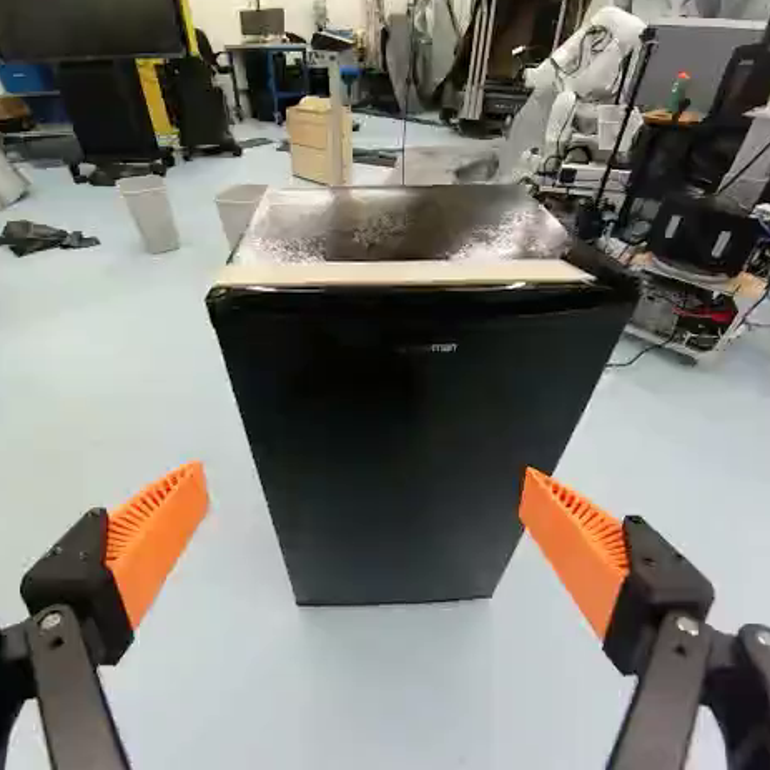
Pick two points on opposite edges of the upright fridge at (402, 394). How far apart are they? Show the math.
Actual size: about 45.9 cm
Edges: (235, 394), (591, 394)
Size in the image = 591 - 235 = 356 px
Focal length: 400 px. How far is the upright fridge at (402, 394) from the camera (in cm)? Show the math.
Depth = focal length * actual size / size in the image = 400 * 45.9 / 356 = 51.6 cm
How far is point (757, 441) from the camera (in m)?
1.33
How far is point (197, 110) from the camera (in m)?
4.36
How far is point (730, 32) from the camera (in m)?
2.15
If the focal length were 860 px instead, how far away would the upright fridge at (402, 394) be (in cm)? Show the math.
Depth = focal length * actual size / size in the image = 860 * 45.9 / 356 = 110.9 cm
